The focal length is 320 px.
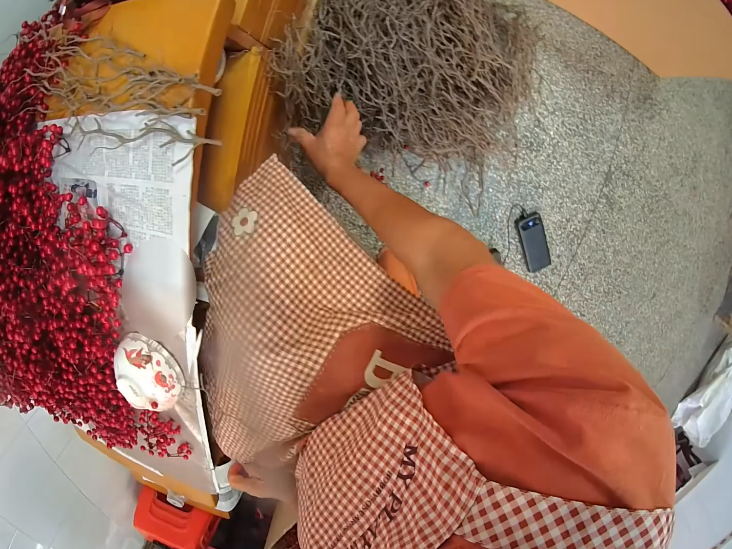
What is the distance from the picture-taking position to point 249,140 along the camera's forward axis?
449mm

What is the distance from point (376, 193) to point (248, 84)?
0.844ft

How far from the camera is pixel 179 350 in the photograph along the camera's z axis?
0.34 m

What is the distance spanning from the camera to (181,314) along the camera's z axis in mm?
308

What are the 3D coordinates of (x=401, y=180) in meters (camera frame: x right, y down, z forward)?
(0.083, -0.221, 0.716)

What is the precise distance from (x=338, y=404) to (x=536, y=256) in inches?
24.94

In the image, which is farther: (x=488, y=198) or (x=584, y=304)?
(x=584, y=304)

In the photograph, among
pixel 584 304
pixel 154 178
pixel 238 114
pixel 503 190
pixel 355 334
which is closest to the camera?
pixel 154 178

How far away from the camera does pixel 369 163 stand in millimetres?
704

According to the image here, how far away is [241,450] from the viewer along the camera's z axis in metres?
0.43

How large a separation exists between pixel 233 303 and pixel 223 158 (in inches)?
9.31

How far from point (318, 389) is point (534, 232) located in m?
0.65

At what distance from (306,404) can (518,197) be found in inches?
26.78

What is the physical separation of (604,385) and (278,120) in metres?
0.63

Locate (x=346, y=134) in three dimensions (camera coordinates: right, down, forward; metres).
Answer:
(-0.029, -0.216, 0.453)

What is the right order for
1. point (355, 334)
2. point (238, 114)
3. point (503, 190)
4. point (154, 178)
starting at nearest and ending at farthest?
1. point (154, 178)
2. point (355, 334)
3. point (238, 114)
4. point (503, 190)

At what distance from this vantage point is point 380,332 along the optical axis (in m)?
0.37

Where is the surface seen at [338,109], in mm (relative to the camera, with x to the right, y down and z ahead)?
(-43, -261, 452)

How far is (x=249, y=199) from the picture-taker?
1.311 ft

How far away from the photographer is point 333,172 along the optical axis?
17.15 inches

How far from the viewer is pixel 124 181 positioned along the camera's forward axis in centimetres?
25.3

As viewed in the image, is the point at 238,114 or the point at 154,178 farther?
the point at 238,114

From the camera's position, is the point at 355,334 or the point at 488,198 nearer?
the point at 355,334
